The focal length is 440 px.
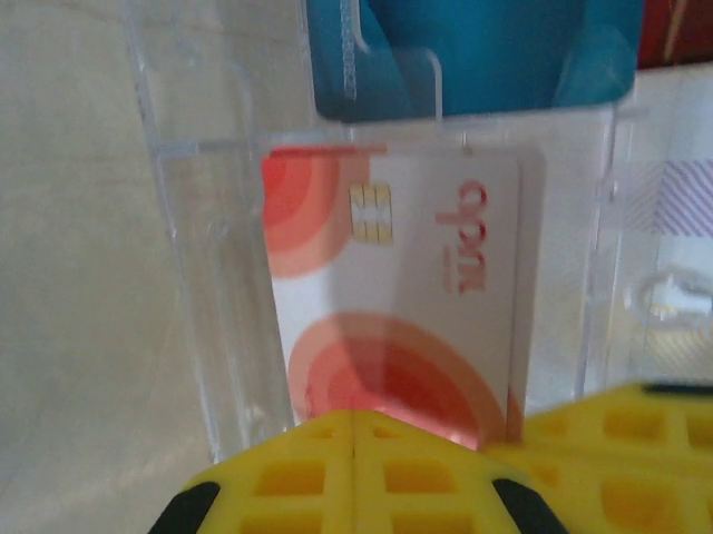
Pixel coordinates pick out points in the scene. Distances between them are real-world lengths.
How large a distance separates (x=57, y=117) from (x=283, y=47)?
0.057 meters

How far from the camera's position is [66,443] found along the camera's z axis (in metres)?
0.092

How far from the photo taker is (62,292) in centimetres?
8.7

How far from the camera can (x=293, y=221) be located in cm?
8.7

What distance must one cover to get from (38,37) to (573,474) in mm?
121

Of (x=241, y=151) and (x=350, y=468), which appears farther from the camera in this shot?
(x=241, y=151)

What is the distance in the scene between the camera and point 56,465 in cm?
9.1

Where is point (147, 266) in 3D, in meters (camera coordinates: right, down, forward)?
(-0.046, 0.000, 0.098)

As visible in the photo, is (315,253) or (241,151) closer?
(315,253)

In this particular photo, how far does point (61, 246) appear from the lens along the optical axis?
0.085 meters

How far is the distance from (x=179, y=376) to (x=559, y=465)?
0.280 feet

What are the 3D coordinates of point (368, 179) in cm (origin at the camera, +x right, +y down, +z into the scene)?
(0.3, -1.6, 7.7)

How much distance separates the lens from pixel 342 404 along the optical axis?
0.320 ft

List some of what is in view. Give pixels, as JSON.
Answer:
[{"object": "clear plastic case", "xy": [212, 278]}, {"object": "blue card", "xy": [479, 56]}]

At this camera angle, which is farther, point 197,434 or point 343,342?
point 197,434

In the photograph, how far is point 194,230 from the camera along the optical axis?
104 millimetres

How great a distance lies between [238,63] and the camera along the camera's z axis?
105 millimetres

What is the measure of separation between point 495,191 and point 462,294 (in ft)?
0.058
